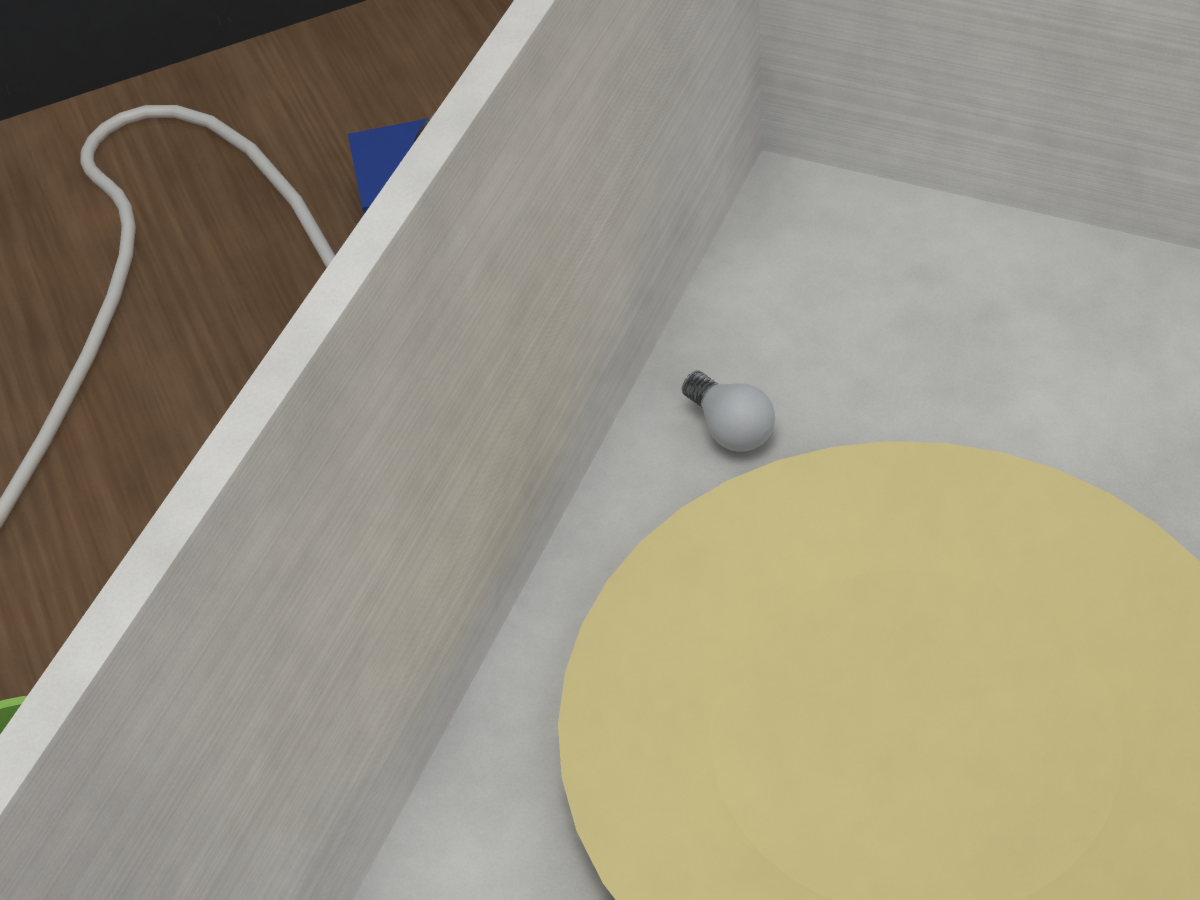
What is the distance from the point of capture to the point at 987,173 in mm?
878

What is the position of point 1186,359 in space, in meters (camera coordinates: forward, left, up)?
(0.823, -0.236, 0.036)

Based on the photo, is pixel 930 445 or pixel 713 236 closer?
pixel 930 445

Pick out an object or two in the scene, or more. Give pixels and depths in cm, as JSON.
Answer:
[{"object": "plate", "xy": [892, 690], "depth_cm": 72.8}]

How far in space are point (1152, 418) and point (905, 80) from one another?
0.177m

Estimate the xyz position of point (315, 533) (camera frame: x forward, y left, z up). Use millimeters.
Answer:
(591, 82, -24)

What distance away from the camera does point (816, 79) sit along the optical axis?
878 millimetres

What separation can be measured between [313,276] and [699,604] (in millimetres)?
254

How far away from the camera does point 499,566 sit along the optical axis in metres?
0.743

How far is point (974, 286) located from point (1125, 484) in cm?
11.8

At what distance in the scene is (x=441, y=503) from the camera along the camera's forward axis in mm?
675

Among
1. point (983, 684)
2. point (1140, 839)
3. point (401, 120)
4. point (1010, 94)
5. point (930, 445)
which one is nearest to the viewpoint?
point (1140, 839)

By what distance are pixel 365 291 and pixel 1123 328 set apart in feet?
1.246

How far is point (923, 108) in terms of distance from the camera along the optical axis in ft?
2.840

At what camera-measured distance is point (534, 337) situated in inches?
28.16

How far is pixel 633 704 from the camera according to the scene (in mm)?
723

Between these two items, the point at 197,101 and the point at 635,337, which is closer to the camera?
the point at 635,337

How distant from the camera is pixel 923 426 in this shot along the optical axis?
81.0cm
